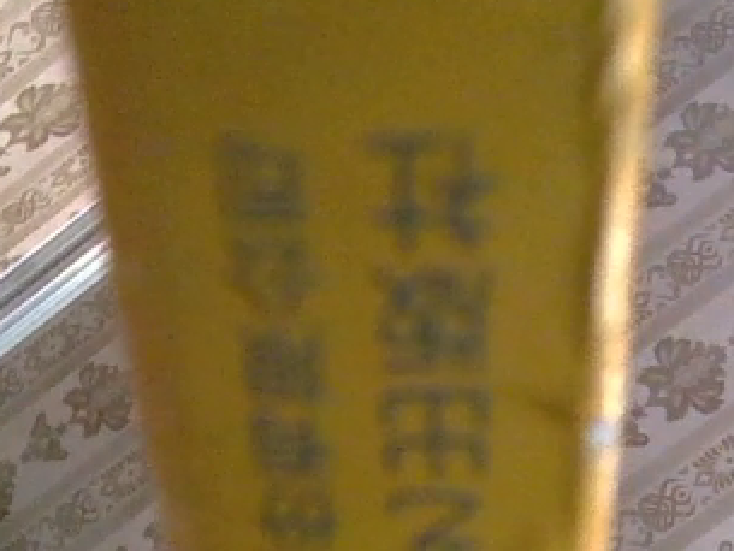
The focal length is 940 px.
### Quick one: depth of pixel <525, 268>? Tell me briefly.
Roughly 4.1 centimeters.

### Tell me the distance from the viewpoint to pixel <542, 388>. Tell me briefly.
About 4.3 centimeters from the camera.

### Estimate how far from the lens pixel <263, 1> is. Answer in a sentence.
The depth is 3.9 centimeters.

### I want to know how far pixel <379, 516> is from the camera. Answer in a sentence.
I'd say 4.4 centimeters.

### is the camera less than 6 centimeters away from pixel <371, 42>
Reply YES or NO.
YES

### Find the distance between pixel <116, 378> and the camera. Tell me briefly.
Roughly 82.4 centimeters from the viewpoint.

### Give me the depth of pixel <138, 499>. Tell me briefly.
Approximately 79.1 centimeters.

### What's the straight distance from pixel <116, 378> over to pixel <138, 499>? Tell me briefly.
10.8 centimeters

